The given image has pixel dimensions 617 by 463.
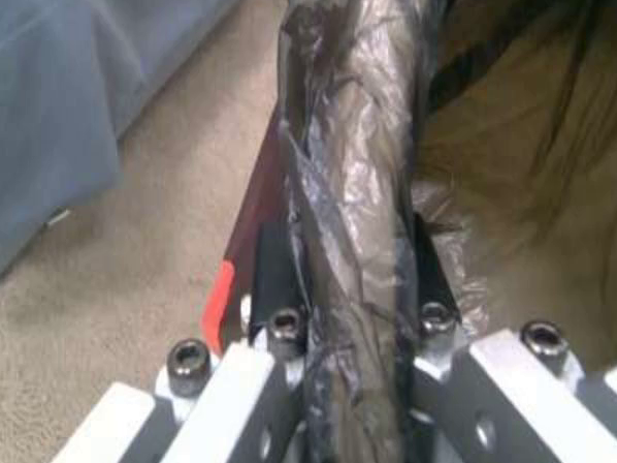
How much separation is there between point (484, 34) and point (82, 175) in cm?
23.7

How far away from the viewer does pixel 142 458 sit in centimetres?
8.4

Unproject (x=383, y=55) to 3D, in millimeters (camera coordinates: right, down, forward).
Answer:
(17, -30, 115)

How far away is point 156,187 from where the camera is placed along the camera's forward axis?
21.72 inches

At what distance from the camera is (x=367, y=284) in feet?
0.329

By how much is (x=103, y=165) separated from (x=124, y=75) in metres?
0.052

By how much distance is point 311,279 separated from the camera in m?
0.108

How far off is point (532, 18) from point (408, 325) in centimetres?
12.9

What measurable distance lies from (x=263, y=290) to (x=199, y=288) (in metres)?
0.407

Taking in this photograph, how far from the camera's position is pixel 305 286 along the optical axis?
0.111 metres

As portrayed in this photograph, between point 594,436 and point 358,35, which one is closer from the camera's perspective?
point 594,436

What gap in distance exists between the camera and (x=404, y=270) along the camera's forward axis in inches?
4.17

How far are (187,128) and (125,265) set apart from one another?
0.163m

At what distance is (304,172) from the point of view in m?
0.115

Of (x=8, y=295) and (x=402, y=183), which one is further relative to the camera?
(x=8, y=295)

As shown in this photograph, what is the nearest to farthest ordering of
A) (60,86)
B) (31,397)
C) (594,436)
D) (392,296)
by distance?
(594,436), (392,296), (60,86), (31,397)

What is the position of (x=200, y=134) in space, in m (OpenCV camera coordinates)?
(-0.131, -0.088, 0.609)

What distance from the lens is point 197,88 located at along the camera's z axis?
25.46 inches

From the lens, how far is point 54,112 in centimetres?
26.9

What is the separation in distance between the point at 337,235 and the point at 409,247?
16mm

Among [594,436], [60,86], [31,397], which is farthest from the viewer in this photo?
[31,397]

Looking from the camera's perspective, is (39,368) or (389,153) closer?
(389,153)

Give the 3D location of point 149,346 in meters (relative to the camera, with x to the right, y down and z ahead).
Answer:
(-0.148, 0.080, 0.472)
